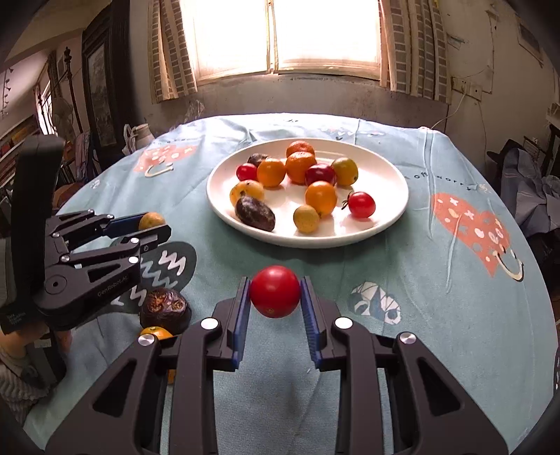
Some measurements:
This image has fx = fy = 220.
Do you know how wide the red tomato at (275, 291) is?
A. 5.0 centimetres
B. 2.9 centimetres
B. 2.9 centimetres
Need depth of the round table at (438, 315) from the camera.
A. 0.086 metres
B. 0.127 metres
B. 0.127 metres
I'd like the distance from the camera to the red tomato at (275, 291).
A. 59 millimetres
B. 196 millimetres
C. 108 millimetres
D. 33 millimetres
C. 108 millimetres
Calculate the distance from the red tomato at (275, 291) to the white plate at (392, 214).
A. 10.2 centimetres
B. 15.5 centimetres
B. 15.5 centimetres
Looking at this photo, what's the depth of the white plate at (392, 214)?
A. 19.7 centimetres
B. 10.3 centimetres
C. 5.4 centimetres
A. 19.7 centimetres
